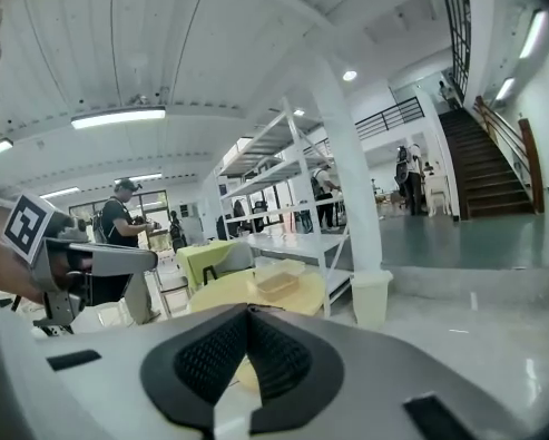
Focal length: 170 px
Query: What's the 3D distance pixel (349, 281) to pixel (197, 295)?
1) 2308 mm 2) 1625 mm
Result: 2
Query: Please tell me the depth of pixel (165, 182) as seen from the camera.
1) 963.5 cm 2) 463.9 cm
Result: 2
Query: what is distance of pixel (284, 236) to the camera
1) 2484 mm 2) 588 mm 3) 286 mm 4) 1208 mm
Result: 1
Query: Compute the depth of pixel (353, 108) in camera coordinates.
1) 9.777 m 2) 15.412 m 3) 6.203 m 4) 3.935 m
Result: 3
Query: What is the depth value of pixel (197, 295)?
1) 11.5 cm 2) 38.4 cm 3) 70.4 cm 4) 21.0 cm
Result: 3
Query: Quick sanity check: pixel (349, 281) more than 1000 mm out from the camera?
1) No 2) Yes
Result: 2
